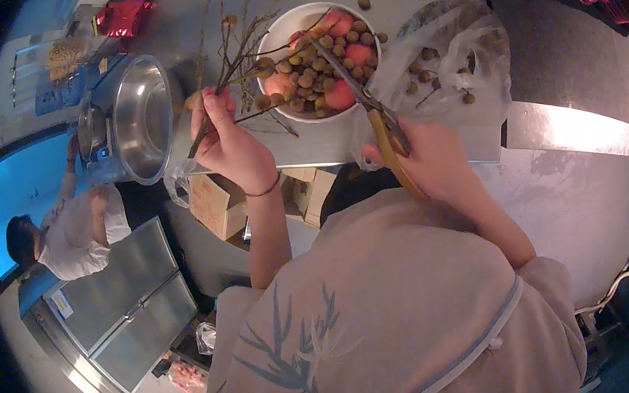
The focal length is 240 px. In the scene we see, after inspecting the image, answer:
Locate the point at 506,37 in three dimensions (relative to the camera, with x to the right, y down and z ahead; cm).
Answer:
(38.8, -33.1, 28.8)

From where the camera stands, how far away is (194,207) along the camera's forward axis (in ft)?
4.102

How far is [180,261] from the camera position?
208.5cm

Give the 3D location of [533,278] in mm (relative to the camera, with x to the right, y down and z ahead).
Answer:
(255, 104, 183)

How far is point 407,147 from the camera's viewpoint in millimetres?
231

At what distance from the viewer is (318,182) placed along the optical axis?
1173mm

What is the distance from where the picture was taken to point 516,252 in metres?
0.213

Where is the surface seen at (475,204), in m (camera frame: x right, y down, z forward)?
(0.176, 0.010, 0.221)

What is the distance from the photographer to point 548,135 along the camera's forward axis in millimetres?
347

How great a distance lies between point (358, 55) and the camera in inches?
14.48

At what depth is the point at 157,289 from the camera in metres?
1.685

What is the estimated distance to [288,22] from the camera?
374 mm
